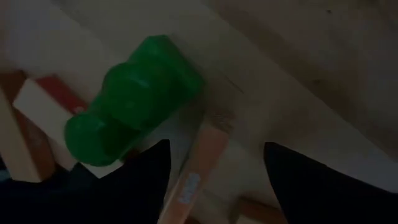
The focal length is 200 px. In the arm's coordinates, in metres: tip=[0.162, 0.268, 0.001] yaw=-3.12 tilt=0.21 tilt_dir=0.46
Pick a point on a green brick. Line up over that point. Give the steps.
Green brick: pixel (134, 99)
Where the gripper would land: (218, 147)
Offset right in the picture ≈ -0.031 m
Offset up in the picture ≈ 0.035 m
Picture right, in the arm's axes = (cos(yaw), sin(yaw)) = (cos(-3.12), sin(-3.12)) = (-1.000, -0.022)
Picture up, in the arm's axes = (-sin(yaw), cos(yaw)) = (0.022, -1.000)
Move = offset right × picture right + offset up × picture up = -0.031 × (-1.000, -0.022) + 0.035 × (0.022, -1.000) = (0.032, -0.034) m
New position = tip + move = (0.162, 0.268) + (0.032, -0.034) = (0.194, 0.234) m
Distance to move = √(0.032² + (-0.034)²) = 0.047 m
Lined up to begin with (within 0.02 m)? 0.047 ≥ 0.02, so no
